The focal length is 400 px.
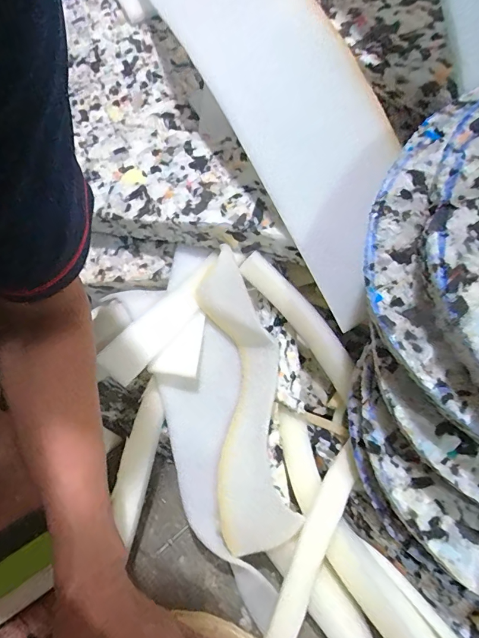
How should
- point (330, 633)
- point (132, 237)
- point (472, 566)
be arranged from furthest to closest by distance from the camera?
point (132, 237)
point (330, 633)
point (472, 566)

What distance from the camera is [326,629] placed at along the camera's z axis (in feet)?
1.176

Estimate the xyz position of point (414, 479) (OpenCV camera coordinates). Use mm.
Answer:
(144, 132, 326)

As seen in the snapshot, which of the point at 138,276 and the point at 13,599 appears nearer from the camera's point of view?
the point at 13,599

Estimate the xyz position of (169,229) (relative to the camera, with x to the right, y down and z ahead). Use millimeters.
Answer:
(-84, -106, 472)

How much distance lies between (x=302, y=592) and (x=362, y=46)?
0.536 m

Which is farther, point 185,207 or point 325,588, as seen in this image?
point 185,207

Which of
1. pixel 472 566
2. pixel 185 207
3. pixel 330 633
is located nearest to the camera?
pixel 472 566

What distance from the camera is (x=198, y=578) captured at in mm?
412

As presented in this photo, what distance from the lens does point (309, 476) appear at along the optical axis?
1.354 ft

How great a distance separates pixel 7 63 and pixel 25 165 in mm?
48

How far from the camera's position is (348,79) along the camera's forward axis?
0.401 metres

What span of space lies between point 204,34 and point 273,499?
0.630 metres

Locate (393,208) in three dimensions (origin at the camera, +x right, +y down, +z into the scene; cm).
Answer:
(12.4, -8.8, 31.8)

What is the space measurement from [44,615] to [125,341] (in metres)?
0.261

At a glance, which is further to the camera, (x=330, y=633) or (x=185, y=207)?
(x=185, y=207)

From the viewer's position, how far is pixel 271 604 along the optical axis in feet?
1.241

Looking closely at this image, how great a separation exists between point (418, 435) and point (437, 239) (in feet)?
0.485

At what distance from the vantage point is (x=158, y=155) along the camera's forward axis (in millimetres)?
497

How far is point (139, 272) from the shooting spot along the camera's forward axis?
50.6cm

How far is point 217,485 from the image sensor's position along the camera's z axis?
0.401 m

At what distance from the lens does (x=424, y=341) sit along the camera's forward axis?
0.282 meters

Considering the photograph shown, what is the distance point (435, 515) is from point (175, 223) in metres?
0.380
